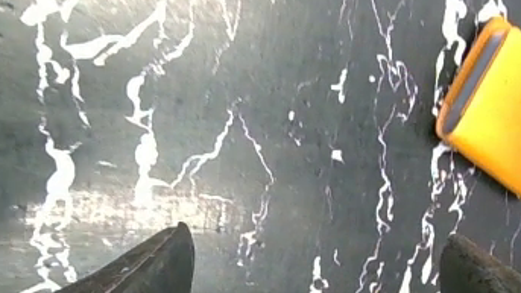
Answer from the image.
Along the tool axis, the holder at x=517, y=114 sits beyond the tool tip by 16cm.
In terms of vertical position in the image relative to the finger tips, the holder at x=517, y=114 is further up.
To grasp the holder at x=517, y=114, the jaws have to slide right.
